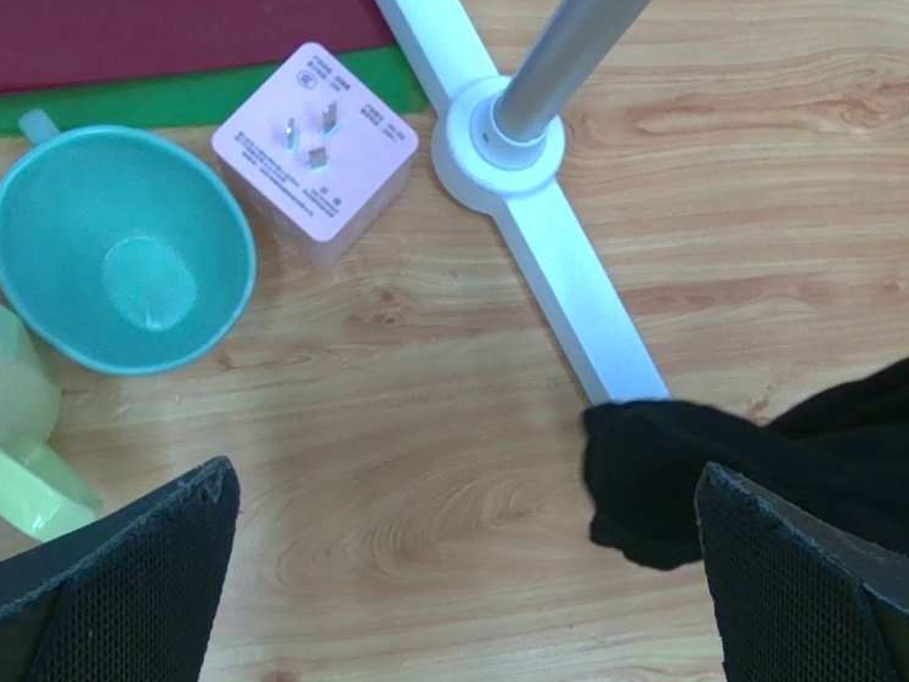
Query: Is it false or true that the pink plug lies on the side of the teal cup opposite the left?
Result: True.
Query: Which direction of camera yaw, right or left, would take the teal cup farther from the middle of the image?
Result: Right.
Query: If the pink plug were knocked straight sideways toward the closer of the photo's left and right edges, which edge would it head for, right or left?
Result: Left.
Query: If y increases upward from the bottom of the image, is the y of the teal cup minus the y of the pink plug positive or negative?
Result: Negative.
